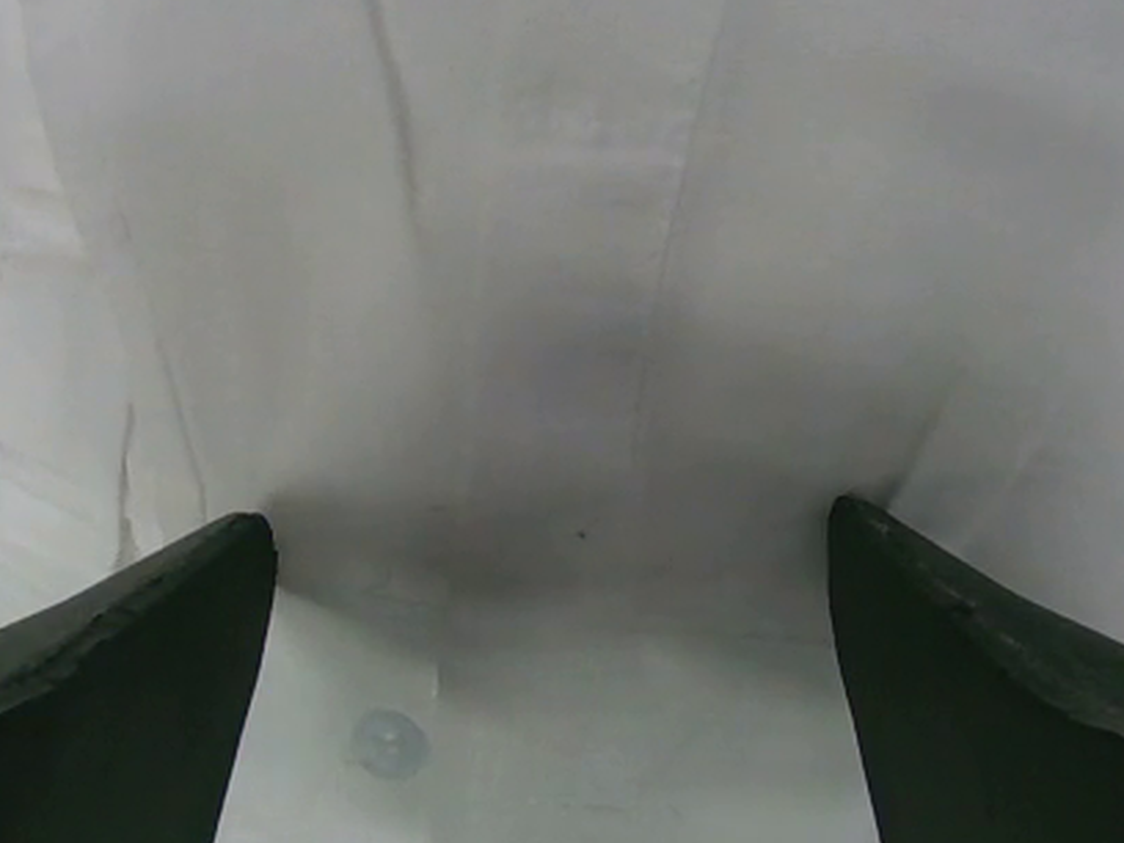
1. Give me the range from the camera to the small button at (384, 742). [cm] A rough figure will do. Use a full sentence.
The range from the camera to the small button at (384, 742) is 18cm.
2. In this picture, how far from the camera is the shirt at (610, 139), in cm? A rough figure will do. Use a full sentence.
The range from the camera to the shirt at (610, 139) is 12cm.
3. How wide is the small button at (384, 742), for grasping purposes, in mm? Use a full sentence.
Measured across, the small button at (384, 742) comes to 12mm.
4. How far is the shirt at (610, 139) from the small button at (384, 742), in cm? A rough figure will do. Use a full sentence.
The direct distance between the shirt at (610, 139) and the small button at (384, 742) works out to 11cm.
